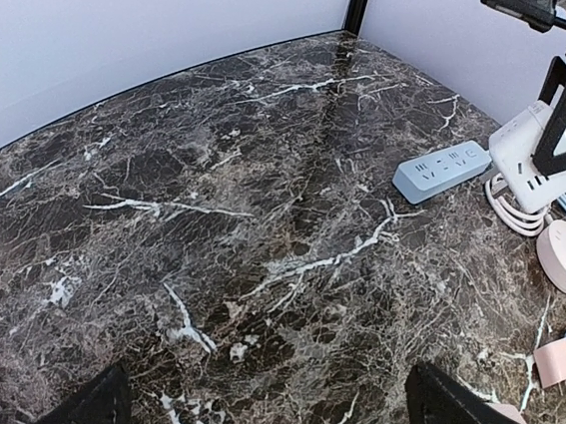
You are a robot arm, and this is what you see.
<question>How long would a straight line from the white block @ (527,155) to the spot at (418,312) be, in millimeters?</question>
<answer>About 169 millimeters, straight-line.</answer>
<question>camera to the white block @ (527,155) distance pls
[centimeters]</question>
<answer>18.4 centimeters.</answer>
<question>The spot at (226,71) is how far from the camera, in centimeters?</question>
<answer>The spot at (226,71) sits about 49.5 centimeters away.</answer>
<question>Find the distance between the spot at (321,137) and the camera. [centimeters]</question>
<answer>I'd estimate 42.1 centimeters.</answer>
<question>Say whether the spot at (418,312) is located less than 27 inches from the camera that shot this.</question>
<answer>Yep.</answer>
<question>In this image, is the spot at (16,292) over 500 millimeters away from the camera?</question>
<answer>Nope.</answer>
